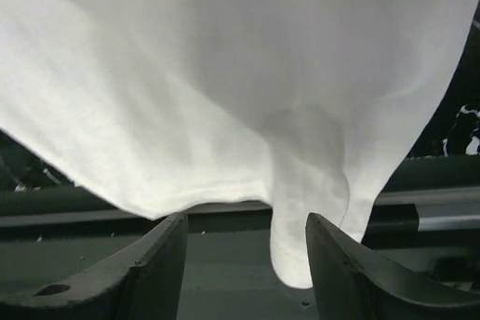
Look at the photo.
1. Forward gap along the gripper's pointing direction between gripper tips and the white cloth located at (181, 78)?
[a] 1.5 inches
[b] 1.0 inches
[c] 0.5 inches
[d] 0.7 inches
[a]
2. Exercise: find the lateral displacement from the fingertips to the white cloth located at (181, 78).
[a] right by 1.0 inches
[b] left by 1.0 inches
[b]
